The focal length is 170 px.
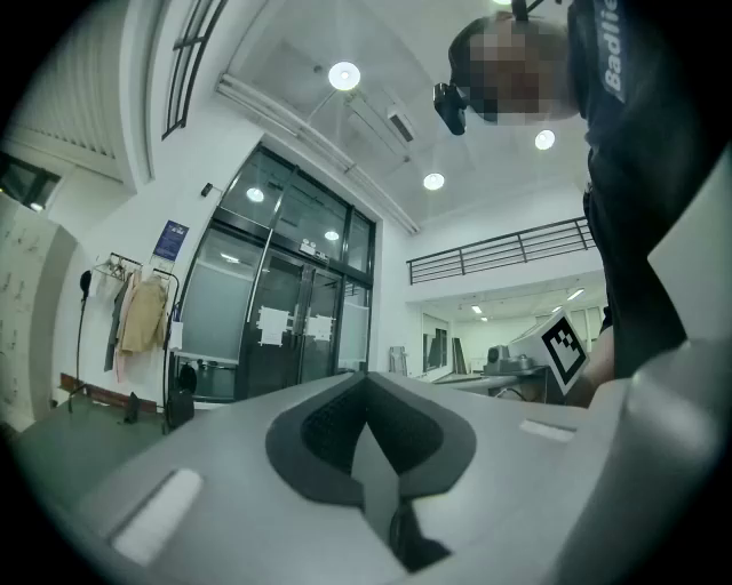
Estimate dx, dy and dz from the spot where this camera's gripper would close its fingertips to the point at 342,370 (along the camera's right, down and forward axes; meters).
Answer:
(-0.458, 1.537, 3.075)

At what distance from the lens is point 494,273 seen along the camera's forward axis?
326.4 cm

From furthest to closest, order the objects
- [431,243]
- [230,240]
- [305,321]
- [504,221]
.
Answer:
[431,243] → [504,221] → [305,321] → [230,240]

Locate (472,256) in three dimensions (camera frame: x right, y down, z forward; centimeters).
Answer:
(259.3, -81.0, 374.0)

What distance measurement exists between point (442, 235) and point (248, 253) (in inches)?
180.31

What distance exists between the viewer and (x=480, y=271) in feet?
11.484

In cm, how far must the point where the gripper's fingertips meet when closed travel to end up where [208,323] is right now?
266.9

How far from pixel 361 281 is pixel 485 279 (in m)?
2.791

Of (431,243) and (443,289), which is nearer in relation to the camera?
(443,289)

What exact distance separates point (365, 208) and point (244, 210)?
2853mm

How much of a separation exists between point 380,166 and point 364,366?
463.2 cm

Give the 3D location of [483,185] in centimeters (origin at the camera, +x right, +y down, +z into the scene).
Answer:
(295.2, -262.6, 344.6)

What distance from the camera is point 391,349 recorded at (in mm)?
3762

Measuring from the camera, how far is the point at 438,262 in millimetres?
4378

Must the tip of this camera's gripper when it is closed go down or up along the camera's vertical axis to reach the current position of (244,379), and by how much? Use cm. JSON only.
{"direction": "down", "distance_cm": 119.2}

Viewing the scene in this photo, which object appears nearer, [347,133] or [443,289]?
[347,133]

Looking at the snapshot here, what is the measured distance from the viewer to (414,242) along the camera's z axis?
16.834ft

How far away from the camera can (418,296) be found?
446.0 centimetres

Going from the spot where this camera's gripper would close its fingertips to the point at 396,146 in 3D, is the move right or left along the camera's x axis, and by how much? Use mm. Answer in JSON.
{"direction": "right", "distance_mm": 654}

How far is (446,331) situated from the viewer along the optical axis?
648.9cm

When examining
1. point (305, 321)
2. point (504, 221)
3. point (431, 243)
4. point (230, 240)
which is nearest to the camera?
point (230, 240)

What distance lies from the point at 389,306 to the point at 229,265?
3.252m

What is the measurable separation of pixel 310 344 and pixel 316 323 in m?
0.372

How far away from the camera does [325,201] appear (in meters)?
3.605

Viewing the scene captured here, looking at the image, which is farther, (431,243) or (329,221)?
(431,243)

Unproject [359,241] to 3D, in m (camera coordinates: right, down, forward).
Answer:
(-0.145, -1.211, 4.213)

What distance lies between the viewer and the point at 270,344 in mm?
2318
